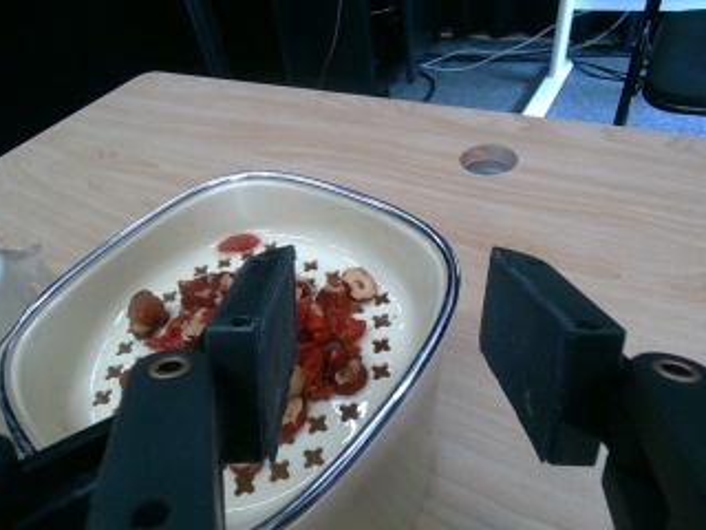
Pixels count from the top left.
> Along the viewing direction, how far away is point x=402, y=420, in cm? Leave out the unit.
14
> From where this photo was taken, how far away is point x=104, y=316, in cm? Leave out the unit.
20
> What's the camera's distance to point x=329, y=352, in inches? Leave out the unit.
7
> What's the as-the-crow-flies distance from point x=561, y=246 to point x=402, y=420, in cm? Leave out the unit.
25
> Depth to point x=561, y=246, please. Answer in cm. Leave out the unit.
34
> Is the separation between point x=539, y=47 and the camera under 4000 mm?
yep
